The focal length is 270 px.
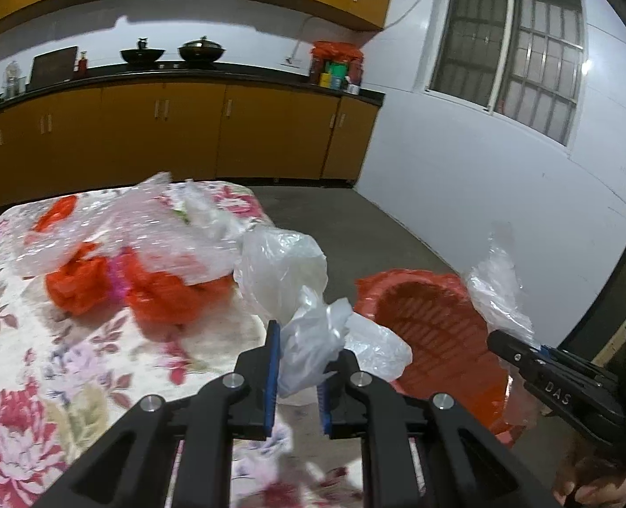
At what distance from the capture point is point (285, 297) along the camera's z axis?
118 mm

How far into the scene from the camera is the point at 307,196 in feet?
6.205

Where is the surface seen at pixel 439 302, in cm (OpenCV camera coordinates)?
(20.8, 7.7, 40.2)

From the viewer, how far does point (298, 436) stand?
16.7 centimetres

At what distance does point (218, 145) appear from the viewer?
1.516 meters

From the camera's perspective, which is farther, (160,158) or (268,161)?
(268,161)

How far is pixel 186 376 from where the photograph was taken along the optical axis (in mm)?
185

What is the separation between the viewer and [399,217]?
188.7 centimetres

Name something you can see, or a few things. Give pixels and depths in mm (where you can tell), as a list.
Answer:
- table (12, 372)
- counter (210, 75): 1228 mm
- window (514, 47)

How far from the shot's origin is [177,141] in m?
1.368

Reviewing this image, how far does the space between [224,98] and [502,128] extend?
1.607 m

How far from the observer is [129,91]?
3.387 ft

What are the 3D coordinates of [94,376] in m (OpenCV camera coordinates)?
(-0.179, 0.100, 0.150)

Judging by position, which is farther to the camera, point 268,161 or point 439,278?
point 268,161

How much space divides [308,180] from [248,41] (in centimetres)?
128.0

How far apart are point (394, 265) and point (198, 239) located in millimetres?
1321

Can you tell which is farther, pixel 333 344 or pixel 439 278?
pixel 439 278

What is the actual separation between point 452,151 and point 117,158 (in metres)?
2.023
